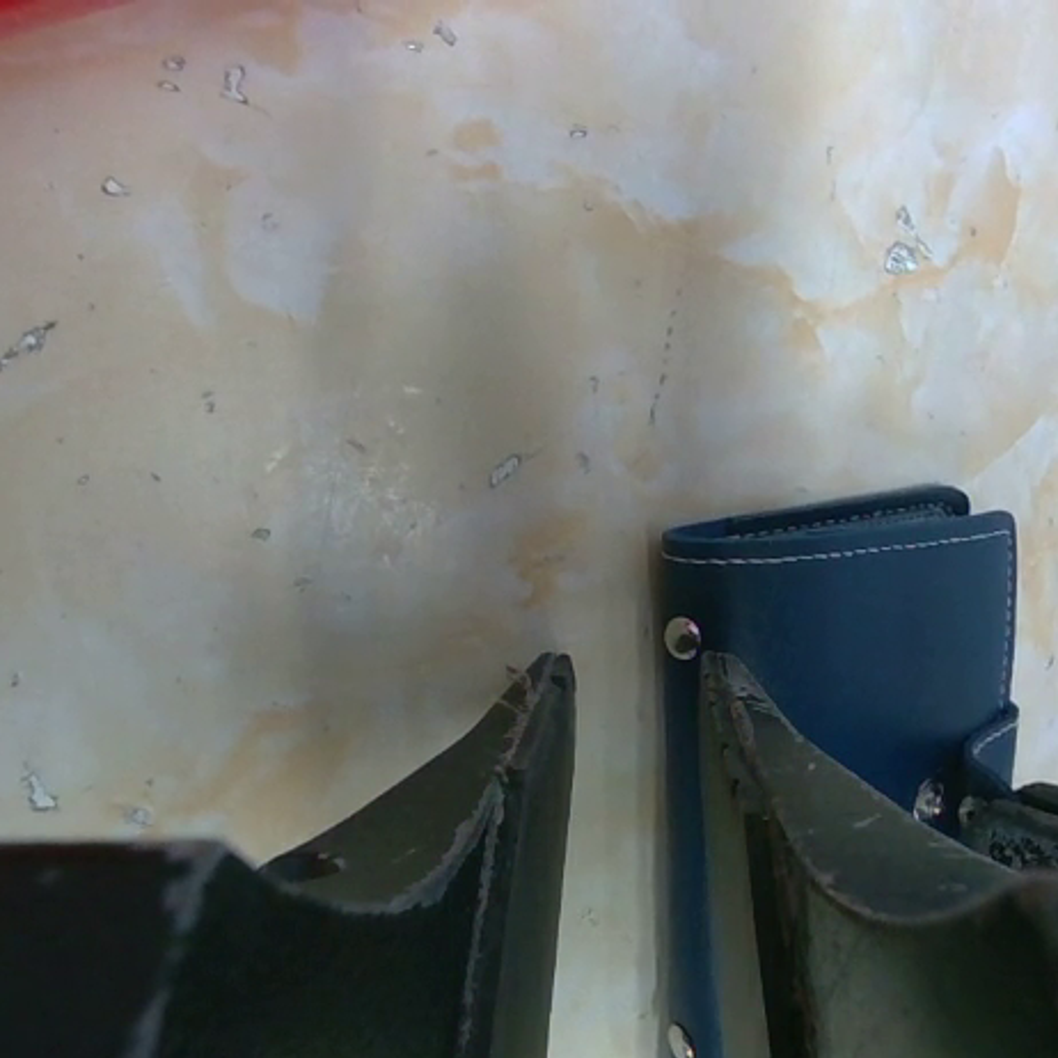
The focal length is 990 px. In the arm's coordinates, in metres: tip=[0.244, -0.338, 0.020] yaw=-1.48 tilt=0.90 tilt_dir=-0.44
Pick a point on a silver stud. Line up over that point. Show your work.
Silver stud: pixel (683, 635)
Going straight down, the gripper lands at: (596, 664)
Error right in the picture ≈ 0.012 m
Error up in the picture ≈ 0.005 m
Picture right, in the arm's axes = (cos(yaw), sin(yaw)) = (cos(-1.48), sin(-1.48)) = (0.091, -0.996)
Picture up, in the arm's axes = (-sin(yaw), cos(yaw)) = (0.996, 0.091)
Move = error right × picture right + error up × picture up = 0.012 × (0.091, -0.996) + 0.005 × (0.996, 0.091) = (0.006, -0.011) m
Target = tip + move = (0.244, -0.338) + (0.006, -0.011) = (0.250, -0.349) m
Length of the move = √(0.006² + (-0.011)²) = 0.013 m
Lined up already (within 0.02 m)? 0.013 < 0.02, so yes
